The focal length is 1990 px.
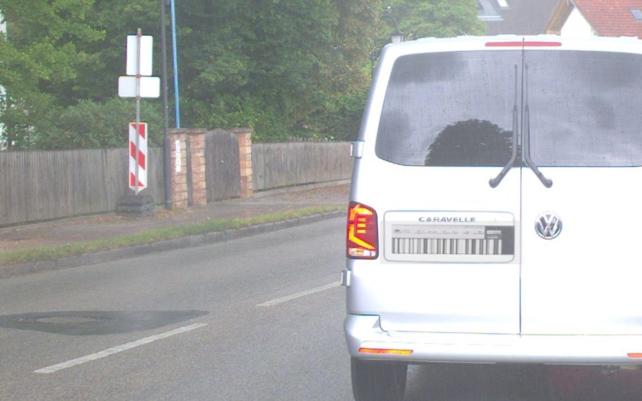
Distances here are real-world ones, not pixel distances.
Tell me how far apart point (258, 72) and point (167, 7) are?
107 inches

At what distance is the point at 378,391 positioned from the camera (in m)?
9.58

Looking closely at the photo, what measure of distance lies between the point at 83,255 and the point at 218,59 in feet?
61.0

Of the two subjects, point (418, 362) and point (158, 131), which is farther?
point (158, 131)

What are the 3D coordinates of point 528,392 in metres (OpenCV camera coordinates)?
(0.99, 0.91, 9.48)

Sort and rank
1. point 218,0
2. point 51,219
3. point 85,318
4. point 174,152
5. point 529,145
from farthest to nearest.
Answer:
point 218,0 → point 174,152 → point 51,219 → point 85,318 → point 529,145

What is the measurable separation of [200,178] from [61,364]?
23.3 meters

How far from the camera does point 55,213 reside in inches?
1105

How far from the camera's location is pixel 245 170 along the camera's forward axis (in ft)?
130

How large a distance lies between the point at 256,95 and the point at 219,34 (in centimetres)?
188

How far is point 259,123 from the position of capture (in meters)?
41.6

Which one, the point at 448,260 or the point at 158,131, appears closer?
the point at 448,260

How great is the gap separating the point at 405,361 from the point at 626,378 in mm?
1060

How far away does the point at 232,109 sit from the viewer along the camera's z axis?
133 feet

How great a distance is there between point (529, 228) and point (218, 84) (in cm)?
3006

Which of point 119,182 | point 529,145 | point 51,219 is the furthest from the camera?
point 119,182

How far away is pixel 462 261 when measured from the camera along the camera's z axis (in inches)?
379

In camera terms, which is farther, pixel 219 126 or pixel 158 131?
pixel 219 126

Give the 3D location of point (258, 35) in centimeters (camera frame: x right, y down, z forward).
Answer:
(-131, -344, 4165)

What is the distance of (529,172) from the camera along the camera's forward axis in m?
9.55

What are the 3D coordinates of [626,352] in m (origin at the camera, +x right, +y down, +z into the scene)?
(1.45, 0.71, 9.39)

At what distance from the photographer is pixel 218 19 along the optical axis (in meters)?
41.7

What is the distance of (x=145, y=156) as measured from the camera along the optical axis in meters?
32.1
